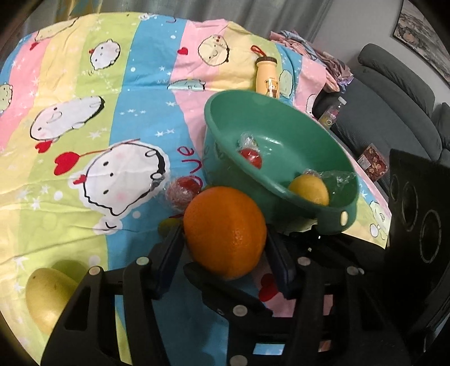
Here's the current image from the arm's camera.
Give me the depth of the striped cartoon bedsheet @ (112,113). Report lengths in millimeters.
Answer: Roughly 229 millimeters
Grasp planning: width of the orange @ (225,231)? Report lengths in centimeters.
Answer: Roughly 5.5 centimeters
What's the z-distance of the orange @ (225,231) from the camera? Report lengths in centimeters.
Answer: Roughly 9.2 centimeters
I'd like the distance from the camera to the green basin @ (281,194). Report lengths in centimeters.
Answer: Roughly 11.3 centimeters
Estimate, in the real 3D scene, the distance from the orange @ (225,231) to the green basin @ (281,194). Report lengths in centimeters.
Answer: Roughly 4.7 centimeters
